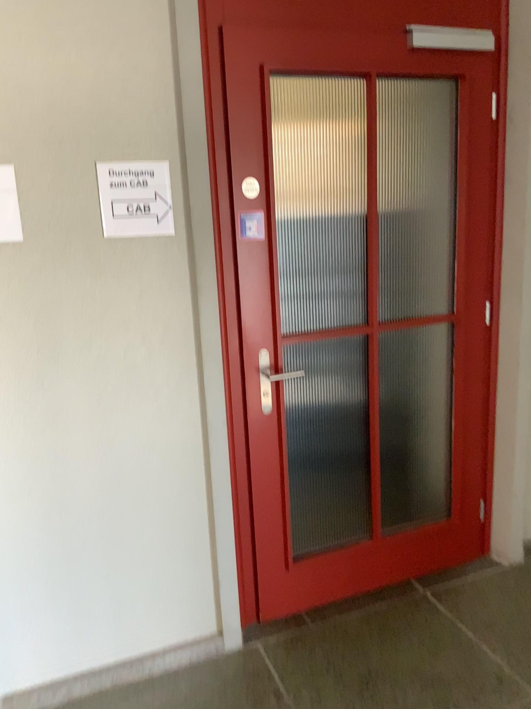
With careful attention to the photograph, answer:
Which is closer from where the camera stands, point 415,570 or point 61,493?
point 61,493

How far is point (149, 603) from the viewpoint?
2.05 meters

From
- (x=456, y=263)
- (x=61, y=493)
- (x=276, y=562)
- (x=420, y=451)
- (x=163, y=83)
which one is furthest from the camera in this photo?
(x=420, y=451)

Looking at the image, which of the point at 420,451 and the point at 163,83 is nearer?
the point at 163,83

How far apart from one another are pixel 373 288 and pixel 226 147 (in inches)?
29.3

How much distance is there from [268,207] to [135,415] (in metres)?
0.81

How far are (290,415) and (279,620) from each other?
0.81 meters

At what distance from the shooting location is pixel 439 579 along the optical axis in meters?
2.48

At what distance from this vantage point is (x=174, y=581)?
2068mm

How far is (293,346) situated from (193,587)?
931 mm

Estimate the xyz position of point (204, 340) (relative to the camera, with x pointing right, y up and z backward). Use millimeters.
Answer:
(-197, 20, -1945)

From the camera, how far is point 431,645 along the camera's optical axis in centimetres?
210

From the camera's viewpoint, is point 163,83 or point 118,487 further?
point 118,487

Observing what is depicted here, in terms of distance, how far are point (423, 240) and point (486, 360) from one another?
0.57 metres

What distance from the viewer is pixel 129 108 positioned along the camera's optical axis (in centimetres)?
172

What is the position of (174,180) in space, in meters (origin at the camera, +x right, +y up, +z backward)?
(-0.27, 0.51, -1.79)

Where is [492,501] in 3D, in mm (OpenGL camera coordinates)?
(998, -676, -2576)

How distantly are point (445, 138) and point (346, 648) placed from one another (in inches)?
76.0

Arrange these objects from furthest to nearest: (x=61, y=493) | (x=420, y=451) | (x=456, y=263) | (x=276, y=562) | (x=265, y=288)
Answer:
(x=420, y=451) → (x=456, y=263) → (x=276, y=562) → (x=265, y=288) → (x=61, y=493)

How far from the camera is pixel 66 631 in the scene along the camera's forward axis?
196 centimetres

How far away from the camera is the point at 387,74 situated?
2.05 m

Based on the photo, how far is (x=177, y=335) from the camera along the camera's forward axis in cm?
189

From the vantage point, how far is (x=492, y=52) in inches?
84.4
